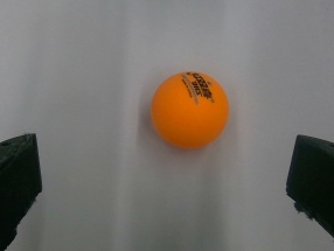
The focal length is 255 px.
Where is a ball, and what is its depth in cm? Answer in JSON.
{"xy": [190, 110], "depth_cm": 11.5}
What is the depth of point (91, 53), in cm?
17.2
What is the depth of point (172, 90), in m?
0.121
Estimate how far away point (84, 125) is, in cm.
16.2
